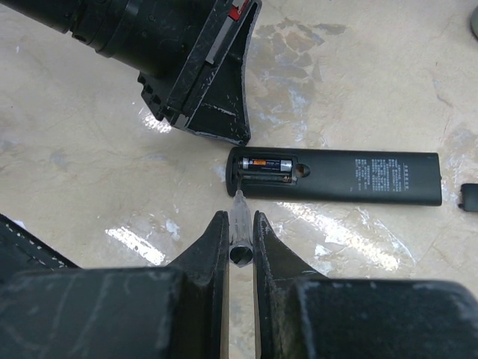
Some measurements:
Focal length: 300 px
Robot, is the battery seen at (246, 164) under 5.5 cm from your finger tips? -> No.
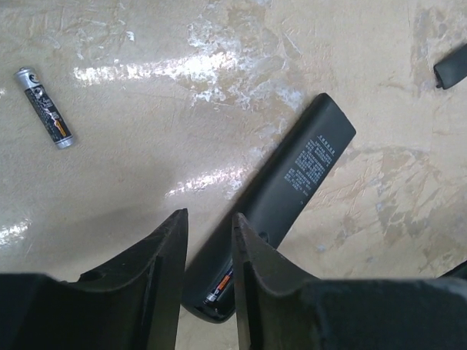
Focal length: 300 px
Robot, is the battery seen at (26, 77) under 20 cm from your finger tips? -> Yes.
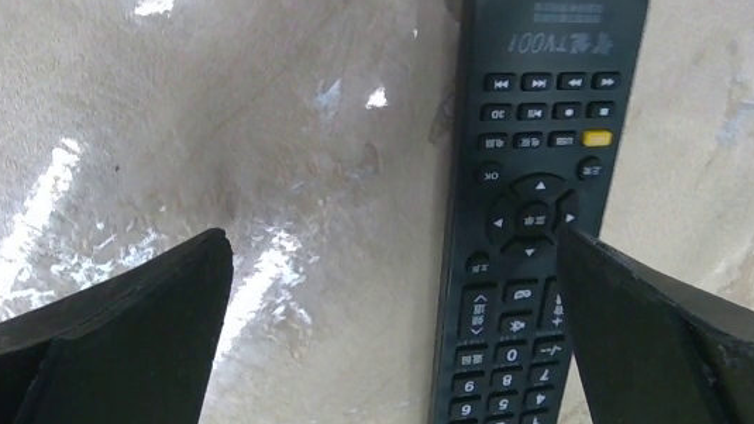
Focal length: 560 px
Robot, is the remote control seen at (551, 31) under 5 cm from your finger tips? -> No.
